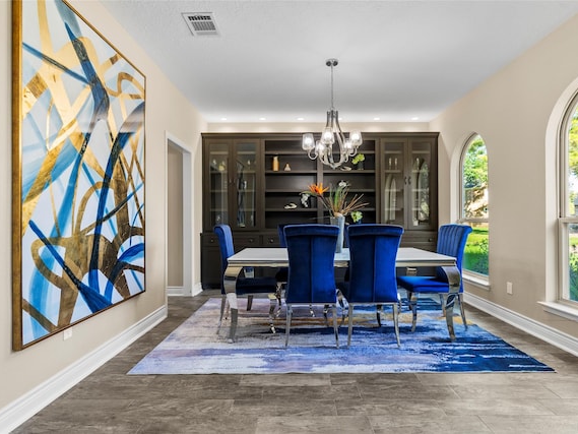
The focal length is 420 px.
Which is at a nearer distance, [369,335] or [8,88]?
[8,88]

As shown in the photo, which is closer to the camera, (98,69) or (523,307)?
(98,69)

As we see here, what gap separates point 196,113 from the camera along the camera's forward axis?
6.03 m

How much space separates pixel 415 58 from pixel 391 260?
2060 mm

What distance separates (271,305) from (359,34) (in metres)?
2.91

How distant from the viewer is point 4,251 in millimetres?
2050

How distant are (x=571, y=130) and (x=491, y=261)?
169 cm

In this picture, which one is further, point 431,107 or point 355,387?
point 431,107

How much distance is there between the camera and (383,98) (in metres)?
5.36

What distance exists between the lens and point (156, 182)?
4.29 m

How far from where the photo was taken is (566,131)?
3.49m

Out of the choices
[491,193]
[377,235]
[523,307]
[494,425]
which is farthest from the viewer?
[491,193]

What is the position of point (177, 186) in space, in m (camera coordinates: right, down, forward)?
(-1.59, -0.43, 5.98)

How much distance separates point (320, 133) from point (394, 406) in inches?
190

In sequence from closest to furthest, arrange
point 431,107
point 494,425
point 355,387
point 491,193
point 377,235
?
point 494,425 → point 355,387 → point 377,235 → point 491,193 → point 431,107

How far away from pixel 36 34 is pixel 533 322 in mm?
4277

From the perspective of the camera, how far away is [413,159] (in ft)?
20.8

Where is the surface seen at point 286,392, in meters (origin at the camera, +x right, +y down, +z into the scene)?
(-0.01, 1.05, 2.48)

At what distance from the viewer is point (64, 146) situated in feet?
8.18

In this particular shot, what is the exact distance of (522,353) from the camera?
3.14m

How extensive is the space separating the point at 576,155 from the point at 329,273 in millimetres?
2279

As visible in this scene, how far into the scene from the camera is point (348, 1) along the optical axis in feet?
9.81

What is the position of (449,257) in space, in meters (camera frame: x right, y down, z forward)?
(1.40, 0.35, 3.59)
